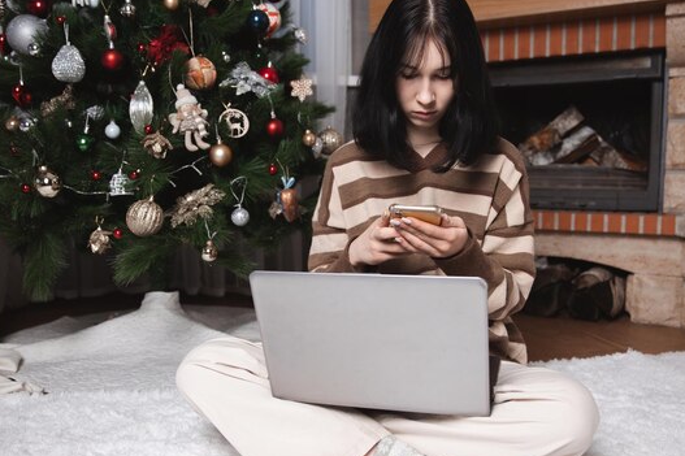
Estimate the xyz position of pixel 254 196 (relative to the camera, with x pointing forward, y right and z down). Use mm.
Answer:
(1691, -207, -73)

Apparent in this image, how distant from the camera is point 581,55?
2.12 m

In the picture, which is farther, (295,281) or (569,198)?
(569,198)

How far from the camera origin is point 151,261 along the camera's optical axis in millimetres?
1552

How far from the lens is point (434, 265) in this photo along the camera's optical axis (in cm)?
115

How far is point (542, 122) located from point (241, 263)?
1317mm

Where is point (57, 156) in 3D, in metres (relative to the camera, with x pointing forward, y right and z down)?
(1.57, -0.62, -0.15)

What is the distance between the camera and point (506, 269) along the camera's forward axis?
1.13 metres

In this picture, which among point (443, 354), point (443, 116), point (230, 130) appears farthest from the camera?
point (230, 130)

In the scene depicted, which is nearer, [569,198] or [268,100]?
[268,100]

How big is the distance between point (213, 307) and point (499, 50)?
1.18 meters

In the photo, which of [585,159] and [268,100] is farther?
[585,159]

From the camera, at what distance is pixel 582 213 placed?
2.12 m

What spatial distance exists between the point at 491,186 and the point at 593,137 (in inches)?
49.2

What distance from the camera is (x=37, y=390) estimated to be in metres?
1.40

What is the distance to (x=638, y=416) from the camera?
48.9 inches

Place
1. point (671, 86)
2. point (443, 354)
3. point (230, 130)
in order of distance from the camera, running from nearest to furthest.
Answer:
1. point (443, 354)
2. point (230, 130)
3. point (671, 86)

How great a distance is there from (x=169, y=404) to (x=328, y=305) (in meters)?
0.61

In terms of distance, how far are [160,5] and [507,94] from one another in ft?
4.20

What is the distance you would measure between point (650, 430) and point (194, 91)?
1175mm

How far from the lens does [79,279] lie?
7.98 feet

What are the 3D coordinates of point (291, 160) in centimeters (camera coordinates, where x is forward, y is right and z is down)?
(166, -12, -16)

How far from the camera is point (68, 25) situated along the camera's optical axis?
1586mm
